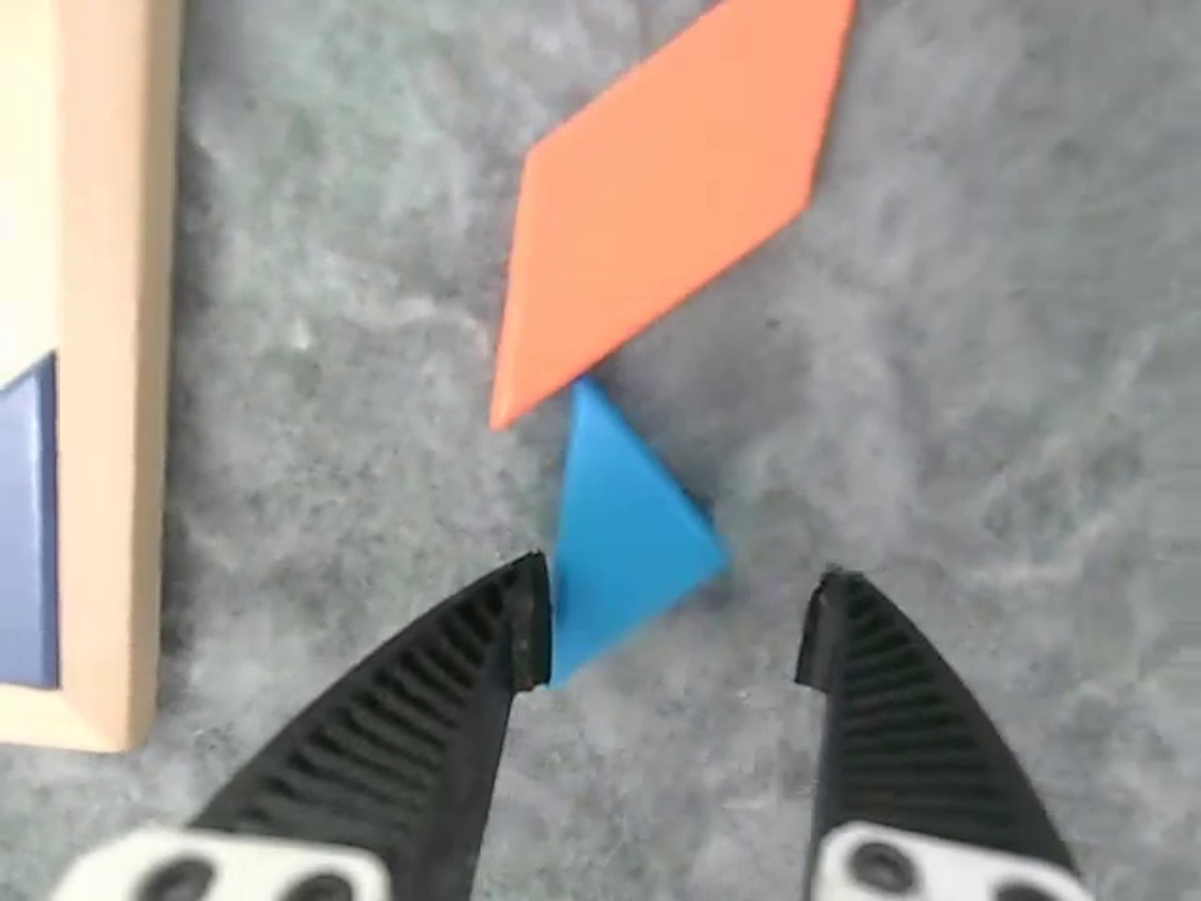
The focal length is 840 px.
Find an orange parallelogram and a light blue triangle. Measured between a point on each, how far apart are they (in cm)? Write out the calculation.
Orange parallelogram: pixel (667, 179), depth ≈ 10.3 cm
Light blue triangle: pixel (629, 535), depth ≈ 11.9 cm
Difference in the image plane ≈ 4.5 cm
Depth difference = 11.9 - 10.3 = 1.6 cm
Total distance = sqrt(difference in the image plane^2 + depth difference^2) = sqrt(4.5^2 + 1.6^2) = 4.8 cm
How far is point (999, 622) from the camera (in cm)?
13.4
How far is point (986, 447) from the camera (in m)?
0.125
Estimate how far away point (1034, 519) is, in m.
0.129
